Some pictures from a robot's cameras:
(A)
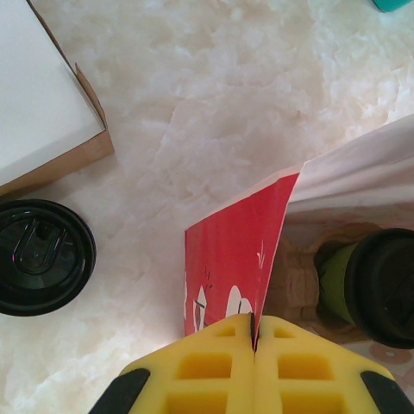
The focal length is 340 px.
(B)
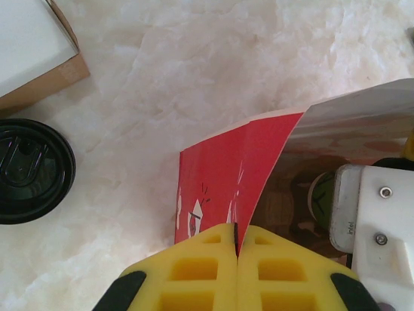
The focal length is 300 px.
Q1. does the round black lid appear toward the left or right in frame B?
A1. left

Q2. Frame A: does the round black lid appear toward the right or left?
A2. right

